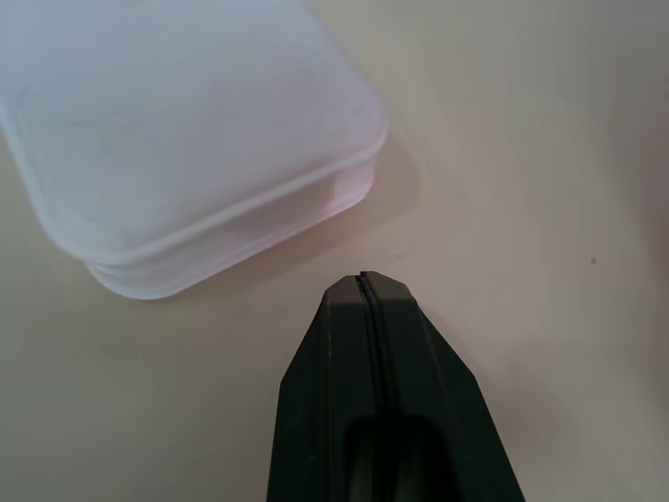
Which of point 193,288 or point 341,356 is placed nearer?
point 341,356

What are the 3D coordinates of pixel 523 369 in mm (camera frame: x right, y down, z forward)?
(49, 30, 103)

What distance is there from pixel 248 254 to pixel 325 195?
25mm

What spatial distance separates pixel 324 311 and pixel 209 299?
40 mm

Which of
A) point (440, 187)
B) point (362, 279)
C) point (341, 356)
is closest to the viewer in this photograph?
point (341, 356)

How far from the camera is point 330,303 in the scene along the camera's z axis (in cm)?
7.5

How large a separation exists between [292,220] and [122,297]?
0.045 meters

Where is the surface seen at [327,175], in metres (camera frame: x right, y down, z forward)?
(0.000, -0.018, 0.099)

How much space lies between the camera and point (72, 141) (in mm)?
94

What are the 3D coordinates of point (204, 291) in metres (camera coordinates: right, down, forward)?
(-0.031, 0.010, 0.103)

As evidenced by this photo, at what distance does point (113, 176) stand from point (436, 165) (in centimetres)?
9.0

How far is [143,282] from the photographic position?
3.66 inches

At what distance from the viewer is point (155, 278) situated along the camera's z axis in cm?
9.3

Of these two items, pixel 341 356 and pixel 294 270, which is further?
pixel 294 270

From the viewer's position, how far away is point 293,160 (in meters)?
0.095

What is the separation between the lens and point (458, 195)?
0.126 meters

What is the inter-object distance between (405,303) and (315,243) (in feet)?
0.143

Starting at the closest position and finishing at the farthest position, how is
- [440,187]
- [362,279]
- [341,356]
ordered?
[341,356] < [362,279] < [440,187]

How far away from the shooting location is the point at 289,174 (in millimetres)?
94

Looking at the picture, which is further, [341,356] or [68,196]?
[68,196]

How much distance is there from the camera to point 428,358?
0.208 ft

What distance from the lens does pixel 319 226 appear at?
0.374 ft
